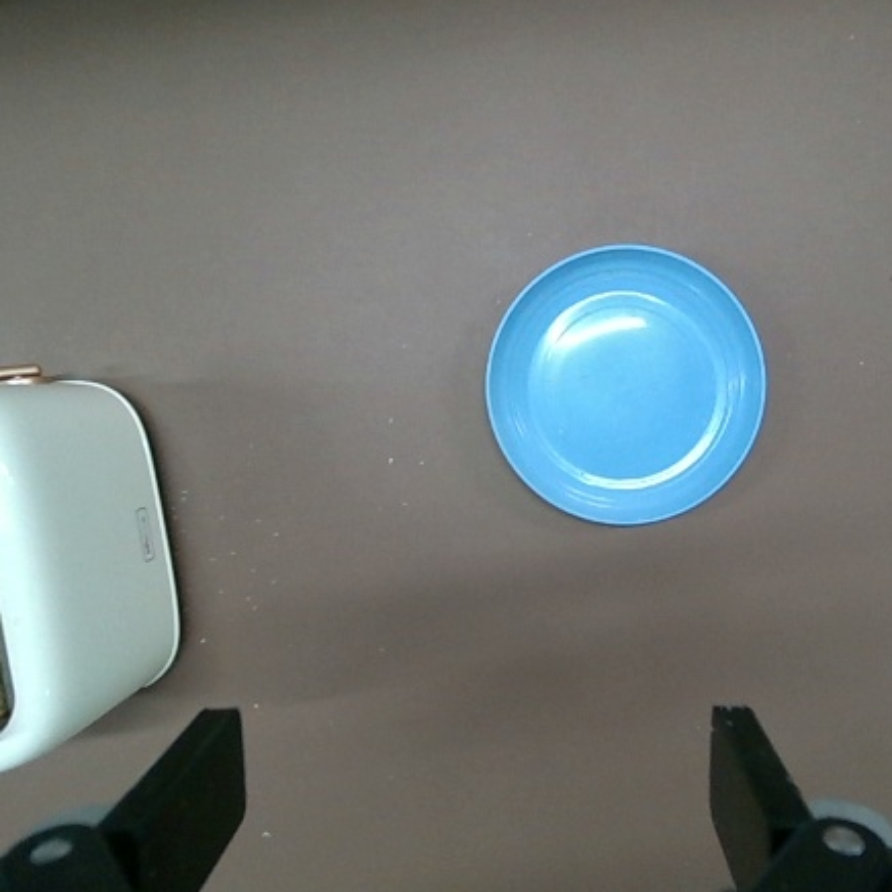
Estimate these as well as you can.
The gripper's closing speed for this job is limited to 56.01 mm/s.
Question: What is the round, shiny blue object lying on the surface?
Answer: It is a plate.

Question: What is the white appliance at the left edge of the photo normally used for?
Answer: Toasting bread

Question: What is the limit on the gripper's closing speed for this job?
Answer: 56.01 mm/s

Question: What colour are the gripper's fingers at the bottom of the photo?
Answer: The gripper's fingers are black.

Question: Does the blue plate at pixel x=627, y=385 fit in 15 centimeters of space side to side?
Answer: no

